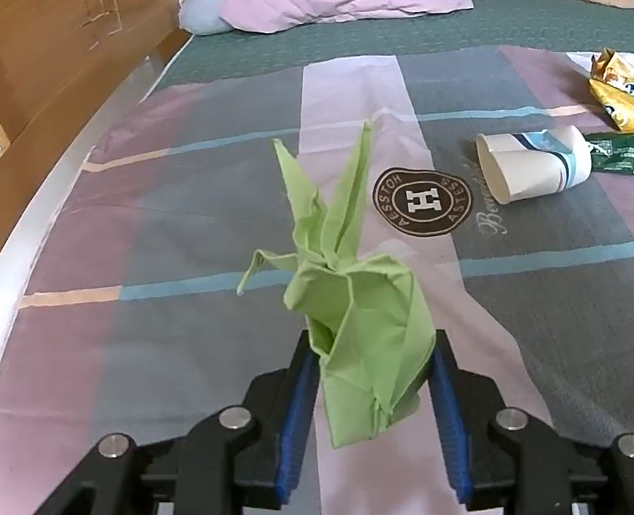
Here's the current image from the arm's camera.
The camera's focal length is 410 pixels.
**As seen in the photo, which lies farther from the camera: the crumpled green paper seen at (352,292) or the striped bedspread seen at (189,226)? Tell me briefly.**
The farther one is the striped bedspread.

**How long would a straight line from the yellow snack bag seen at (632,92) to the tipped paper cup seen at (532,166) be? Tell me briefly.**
~218 mm

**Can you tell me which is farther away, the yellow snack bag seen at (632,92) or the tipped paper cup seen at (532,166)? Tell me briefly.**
It's the yellow snack bag.

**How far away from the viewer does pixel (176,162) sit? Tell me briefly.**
Looks like 420 mm.

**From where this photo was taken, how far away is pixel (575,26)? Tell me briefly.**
582 mm, roughly.

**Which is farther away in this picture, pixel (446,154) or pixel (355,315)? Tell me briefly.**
I think pixel (446,154).

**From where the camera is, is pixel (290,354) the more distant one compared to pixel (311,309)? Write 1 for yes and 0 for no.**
1

